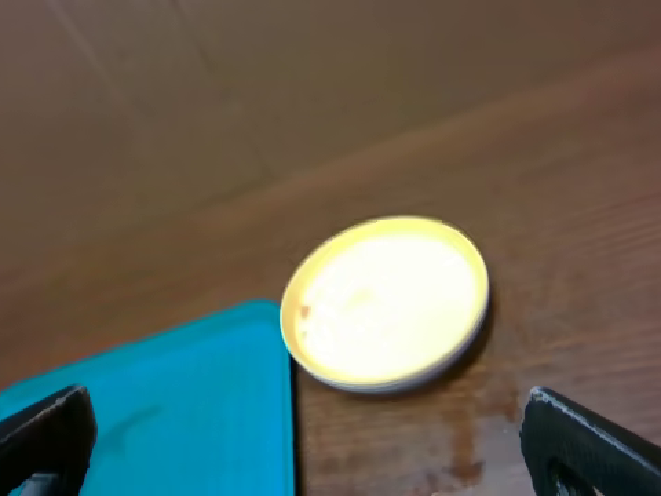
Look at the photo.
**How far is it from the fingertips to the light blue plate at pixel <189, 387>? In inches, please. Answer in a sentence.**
It's 14.9 inches.

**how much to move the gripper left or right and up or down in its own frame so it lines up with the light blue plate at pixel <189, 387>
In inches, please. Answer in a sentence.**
You'd move 4.6 inches left and 9.4 inches down.

